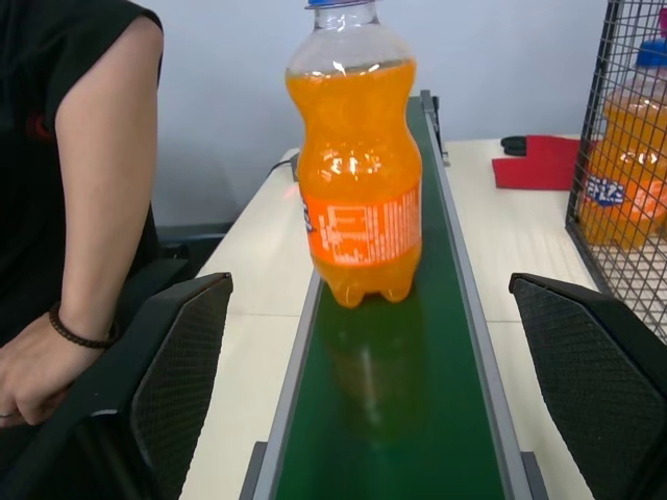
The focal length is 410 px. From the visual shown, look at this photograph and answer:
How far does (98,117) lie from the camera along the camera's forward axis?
355mm

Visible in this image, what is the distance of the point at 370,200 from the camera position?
0.608 ft

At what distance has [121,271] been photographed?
395 mm

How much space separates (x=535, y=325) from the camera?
9.2 centimetres

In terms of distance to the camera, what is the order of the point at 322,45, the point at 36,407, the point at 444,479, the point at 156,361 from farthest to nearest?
the point at 36,407, the point at 322,45, the point at 444,479, the point at 156,361

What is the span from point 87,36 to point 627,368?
1.403 ft

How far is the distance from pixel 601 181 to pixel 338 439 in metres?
0.30

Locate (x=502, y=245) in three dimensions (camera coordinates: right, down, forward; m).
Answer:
(0.155, -0.005, 0.377)

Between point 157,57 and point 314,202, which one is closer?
point 314,202

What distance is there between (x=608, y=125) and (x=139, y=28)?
1.328 ft

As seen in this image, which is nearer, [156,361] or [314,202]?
[156,361]

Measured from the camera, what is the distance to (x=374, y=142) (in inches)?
7.14

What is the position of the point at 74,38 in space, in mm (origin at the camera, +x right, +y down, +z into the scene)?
(-216, -178, 340)

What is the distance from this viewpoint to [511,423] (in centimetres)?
15.0

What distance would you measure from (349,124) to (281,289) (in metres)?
0.23

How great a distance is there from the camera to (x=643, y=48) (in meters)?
0.28

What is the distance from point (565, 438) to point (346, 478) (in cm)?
8.3

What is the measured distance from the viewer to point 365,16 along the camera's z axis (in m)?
0.17

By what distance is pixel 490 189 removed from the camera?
1.542 ft

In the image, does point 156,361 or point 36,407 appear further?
point 36,407

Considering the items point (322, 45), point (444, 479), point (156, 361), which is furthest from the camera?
point (322, 45)

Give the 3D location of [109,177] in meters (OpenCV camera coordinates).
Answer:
(-0.201, -0.066, 0.368)

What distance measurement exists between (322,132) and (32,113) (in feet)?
1.08
